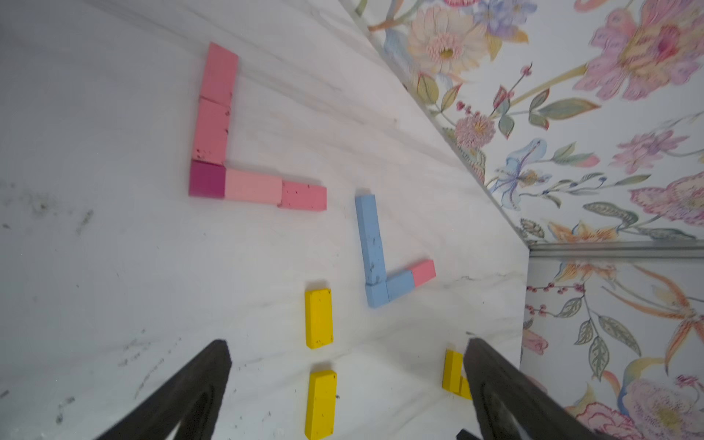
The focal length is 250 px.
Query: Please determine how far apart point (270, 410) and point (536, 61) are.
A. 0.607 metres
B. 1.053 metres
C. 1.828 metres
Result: A
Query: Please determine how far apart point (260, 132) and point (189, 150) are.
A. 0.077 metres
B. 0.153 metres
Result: A
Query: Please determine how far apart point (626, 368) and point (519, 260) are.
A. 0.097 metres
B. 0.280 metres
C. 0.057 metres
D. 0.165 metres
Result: B
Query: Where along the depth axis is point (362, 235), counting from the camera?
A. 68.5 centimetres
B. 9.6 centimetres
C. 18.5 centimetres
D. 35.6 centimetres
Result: D
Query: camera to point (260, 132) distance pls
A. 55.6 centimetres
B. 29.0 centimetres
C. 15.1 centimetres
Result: B
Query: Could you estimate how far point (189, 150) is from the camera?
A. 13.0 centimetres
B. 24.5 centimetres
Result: B
